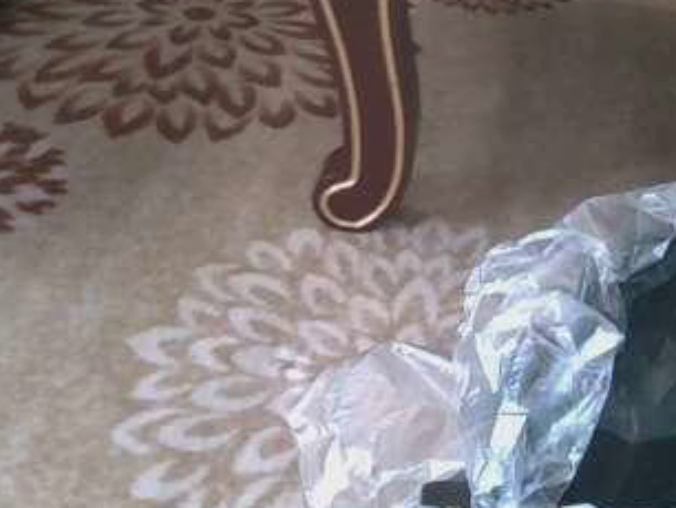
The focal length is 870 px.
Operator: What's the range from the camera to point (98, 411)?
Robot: About 71.6 centimetres.
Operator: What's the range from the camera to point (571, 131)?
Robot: About 105.0 centimetres.
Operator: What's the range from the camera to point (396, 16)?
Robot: About 74.1 centimetres.
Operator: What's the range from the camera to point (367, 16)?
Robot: About 74.1 centimetres.
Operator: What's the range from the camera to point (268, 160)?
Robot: About 98.3 centimetres.
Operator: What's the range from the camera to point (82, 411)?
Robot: About 71.6 centimetres.
